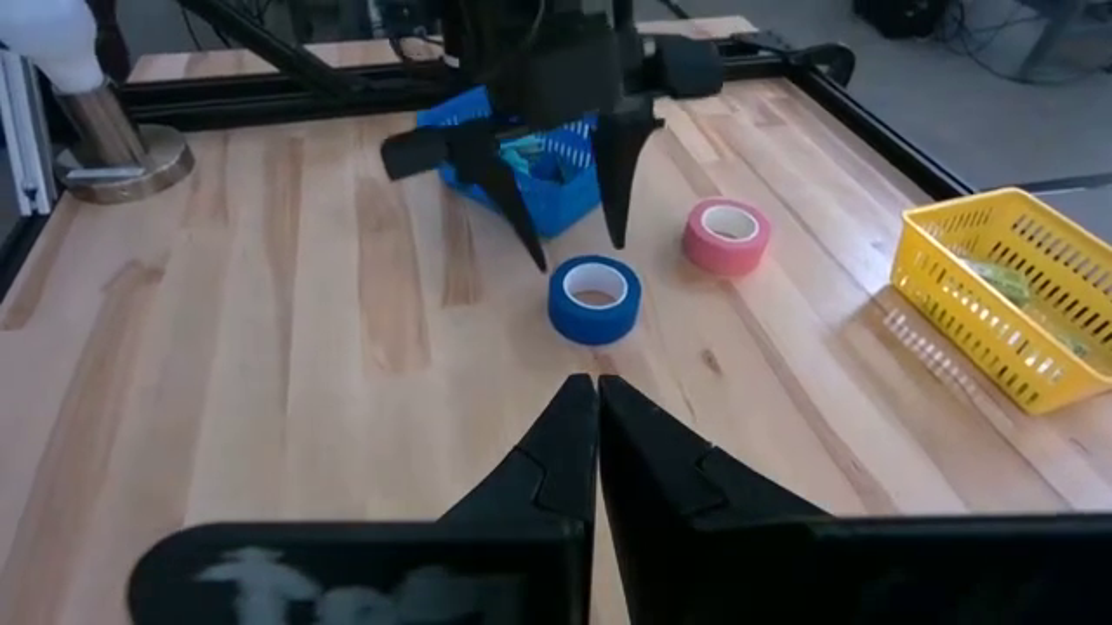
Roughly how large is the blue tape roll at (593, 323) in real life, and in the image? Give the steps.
Physical size ≈ 5.8 cm
Opposite edges: (549, 300), (640, 300)
Size in pixels = 640 − 549 = 91 px
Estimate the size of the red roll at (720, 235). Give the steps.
Physical size ≈ 5.8 cm
Opposite edges: (686, 224), (764, 250)
Size in pixels = √((764 − 686)² + (250 − 224)²) = 82 px
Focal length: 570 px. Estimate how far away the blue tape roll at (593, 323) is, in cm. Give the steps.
Depth = focal length × physical size / size in pixels = 570 × 5.8 / 91 = 36.3 cm
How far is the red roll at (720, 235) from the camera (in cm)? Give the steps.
Depth = focal length × physical size / size in pixels = 570 × 5.8 / 82 = 40.3 cm
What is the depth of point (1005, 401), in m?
0.35
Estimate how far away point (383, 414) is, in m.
0.33
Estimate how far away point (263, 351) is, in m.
0.35
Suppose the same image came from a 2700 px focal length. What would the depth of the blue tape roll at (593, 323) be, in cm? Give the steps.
Depth = focal length × physical size / size in pixels = 2700 × 5.8 / 91 = 172.1 cm
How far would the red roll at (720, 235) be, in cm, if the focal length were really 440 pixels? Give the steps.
Depth = focal length × physical size / size in pixels = 440 × 5.8 / 82 = 31.1 cm
